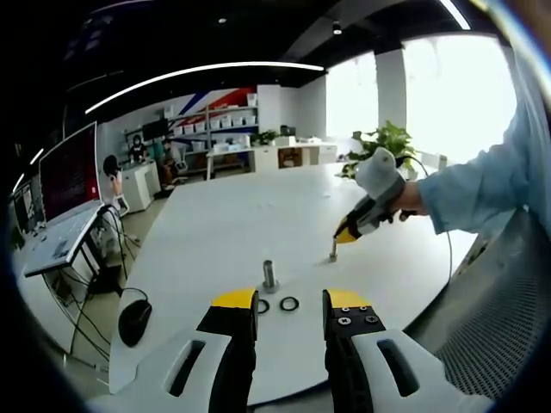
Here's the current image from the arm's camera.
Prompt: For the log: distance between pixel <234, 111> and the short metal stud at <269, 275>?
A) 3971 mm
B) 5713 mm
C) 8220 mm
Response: B

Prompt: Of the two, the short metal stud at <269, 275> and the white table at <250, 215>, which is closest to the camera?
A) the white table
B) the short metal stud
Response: B

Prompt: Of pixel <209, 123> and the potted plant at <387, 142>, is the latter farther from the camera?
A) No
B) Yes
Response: A

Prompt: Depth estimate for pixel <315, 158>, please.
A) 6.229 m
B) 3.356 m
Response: B

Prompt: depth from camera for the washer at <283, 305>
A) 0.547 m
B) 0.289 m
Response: B

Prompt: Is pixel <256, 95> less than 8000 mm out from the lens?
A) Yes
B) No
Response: A

